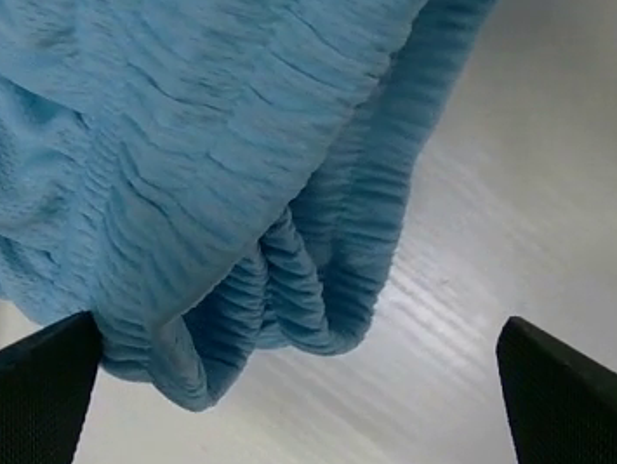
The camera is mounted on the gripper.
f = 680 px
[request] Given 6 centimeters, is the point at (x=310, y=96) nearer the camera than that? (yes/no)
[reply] no
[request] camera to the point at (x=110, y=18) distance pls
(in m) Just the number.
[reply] 0.126
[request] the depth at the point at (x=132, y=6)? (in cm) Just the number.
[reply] 12.2
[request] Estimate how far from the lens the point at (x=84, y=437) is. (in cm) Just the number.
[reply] 23.3
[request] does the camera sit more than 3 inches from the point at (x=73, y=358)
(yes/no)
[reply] yes
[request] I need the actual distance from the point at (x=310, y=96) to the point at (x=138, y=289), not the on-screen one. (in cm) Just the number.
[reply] 5.0
